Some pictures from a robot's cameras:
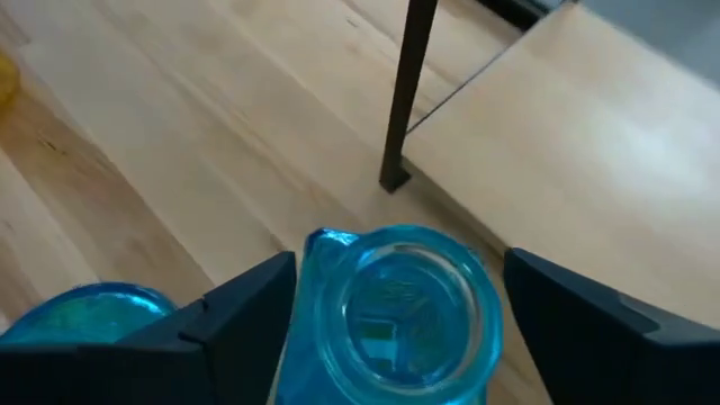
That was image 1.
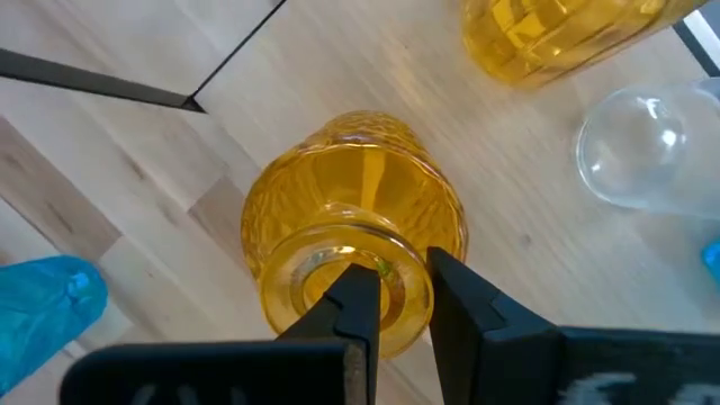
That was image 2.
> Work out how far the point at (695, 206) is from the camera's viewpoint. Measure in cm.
18.8 cm
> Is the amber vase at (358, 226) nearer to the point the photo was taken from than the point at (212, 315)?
yep
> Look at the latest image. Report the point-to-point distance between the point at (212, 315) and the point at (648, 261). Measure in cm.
27.2 cm
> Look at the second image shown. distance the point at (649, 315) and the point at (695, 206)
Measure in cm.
6.3 cm
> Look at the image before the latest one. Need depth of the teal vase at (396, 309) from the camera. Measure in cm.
9.5 cm
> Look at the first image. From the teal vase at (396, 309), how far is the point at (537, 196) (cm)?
14.1 cm
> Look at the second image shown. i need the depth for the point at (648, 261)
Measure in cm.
19.5 cm
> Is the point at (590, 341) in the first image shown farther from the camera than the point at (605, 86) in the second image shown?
nope
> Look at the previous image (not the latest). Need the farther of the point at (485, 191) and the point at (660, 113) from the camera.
the point at (660, 113)
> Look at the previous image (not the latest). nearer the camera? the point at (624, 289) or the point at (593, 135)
the point at (624, 289)
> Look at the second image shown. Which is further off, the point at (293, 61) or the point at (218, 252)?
the point at (218, 252)
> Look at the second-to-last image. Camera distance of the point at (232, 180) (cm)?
23.8 cm
